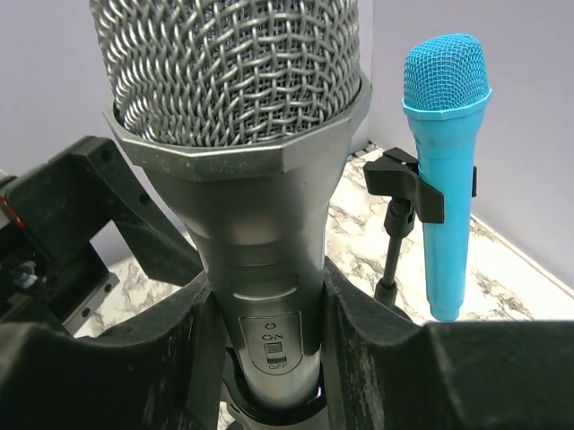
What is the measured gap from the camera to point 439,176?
22.8cm

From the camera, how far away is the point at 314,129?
6.2 cm

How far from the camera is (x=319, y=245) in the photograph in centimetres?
9.1

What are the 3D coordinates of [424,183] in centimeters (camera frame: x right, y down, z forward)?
(9.2, -2.3, 23.9)

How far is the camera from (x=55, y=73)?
1.507 feet

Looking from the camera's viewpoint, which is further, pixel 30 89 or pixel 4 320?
pixel 30 89

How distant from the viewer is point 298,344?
11.3 cm

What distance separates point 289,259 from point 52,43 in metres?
0.517

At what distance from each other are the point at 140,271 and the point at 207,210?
0.624m

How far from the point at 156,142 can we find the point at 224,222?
20mm

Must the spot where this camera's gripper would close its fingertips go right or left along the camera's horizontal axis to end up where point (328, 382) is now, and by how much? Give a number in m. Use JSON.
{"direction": "right", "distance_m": 0.018}

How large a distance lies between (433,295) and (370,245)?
1.001 ft

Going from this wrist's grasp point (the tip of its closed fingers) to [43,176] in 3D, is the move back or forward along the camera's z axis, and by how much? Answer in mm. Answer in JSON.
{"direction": "forward", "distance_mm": 27}

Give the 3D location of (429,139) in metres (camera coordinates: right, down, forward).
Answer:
(0.085, -0.047, 0.213)

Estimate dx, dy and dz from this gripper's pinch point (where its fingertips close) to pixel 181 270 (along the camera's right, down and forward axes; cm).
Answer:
(-6.1, 1.3, 6.9)

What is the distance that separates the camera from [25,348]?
0.035 meters

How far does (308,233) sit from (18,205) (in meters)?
0.158

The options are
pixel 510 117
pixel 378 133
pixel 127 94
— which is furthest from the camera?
pixel 378 133

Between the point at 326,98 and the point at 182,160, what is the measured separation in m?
0.027

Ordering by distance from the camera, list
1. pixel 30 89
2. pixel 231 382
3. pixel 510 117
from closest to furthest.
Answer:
1. pixel 231 382
2. pixel 30 89
3. pixel 510 117

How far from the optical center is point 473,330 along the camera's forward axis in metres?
0.034

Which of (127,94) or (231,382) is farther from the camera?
(231,382)

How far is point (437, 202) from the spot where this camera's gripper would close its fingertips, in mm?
139

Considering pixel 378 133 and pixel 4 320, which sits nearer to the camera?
pixel 4 320

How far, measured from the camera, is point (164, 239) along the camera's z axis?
0.674ft

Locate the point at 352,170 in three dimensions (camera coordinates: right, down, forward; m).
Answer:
(0.132, -0.098, 0.746)

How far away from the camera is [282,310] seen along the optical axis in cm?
9.8
